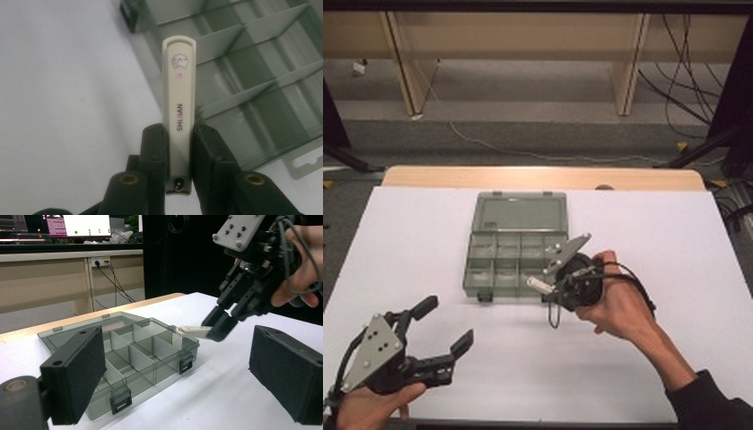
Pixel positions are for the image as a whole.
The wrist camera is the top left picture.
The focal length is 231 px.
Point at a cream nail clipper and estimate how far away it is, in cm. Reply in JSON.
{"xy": [178, 79], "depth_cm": 8.5}
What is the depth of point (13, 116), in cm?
17.4
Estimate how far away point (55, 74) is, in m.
0.187
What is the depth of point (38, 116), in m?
0.177
